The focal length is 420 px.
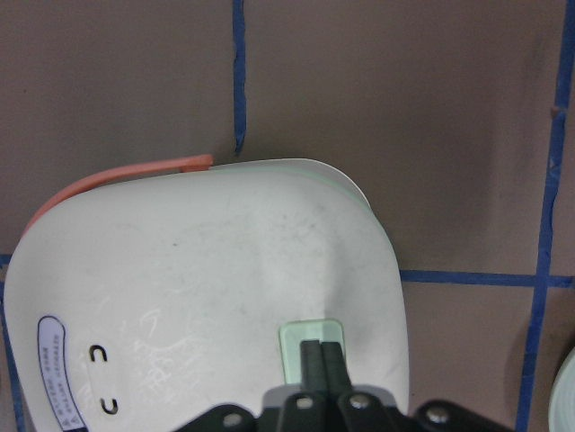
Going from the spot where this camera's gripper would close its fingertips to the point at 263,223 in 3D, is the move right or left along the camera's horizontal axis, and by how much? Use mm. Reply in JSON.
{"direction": "left", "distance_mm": 22}

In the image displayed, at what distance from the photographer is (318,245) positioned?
162 millimetres

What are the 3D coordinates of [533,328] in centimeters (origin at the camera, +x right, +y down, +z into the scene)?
(19.7, 9.5, 34.0)

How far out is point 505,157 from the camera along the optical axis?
31.6cm

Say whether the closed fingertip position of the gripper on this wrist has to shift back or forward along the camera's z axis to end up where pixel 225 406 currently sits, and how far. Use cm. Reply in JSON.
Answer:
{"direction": "back", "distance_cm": 5.1}

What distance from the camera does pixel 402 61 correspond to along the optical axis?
31.2cm

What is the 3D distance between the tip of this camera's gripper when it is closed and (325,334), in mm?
13

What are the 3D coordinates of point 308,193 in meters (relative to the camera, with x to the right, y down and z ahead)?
(0.006, -0.008, 0.167)

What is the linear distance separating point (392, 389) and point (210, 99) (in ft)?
0.840

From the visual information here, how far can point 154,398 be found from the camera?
0.587 feet

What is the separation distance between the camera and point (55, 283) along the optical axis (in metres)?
0.177

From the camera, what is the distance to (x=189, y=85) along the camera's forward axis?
33.6 centimetres

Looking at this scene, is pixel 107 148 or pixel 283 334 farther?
pixel 107 148

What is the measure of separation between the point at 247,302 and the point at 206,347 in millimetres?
27

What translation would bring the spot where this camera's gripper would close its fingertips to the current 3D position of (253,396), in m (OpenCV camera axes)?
(-0.027, 0.016, 0.013)

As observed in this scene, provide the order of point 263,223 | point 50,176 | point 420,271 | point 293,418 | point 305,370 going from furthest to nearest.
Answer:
point 50,176
point 420,271
point 263,223
point 305,370
point 293,418

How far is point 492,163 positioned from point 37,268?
0.305m

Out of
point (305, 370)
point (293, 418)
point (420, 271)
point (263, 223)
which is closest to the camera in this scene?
point (293, 418)

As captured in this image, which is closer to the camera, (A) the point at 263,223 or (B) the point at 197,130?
(A) the point at 263,223

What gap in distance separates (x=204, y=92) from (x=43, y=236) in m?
0.194

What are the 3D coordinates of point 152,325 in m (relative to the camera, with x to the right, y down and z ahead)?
(-0.059, 0.047, 0.173)

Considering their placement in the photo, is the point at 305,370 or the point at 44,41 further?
the point at 44,41

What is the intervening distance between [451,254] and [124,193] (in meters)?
0.259

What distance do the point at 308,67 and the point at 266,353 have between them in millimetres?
230

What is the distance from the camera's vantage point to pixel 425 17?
305 mm

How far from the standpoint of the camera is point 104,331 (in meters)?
0.177

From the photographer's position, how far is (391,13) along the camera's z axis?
0.307 m
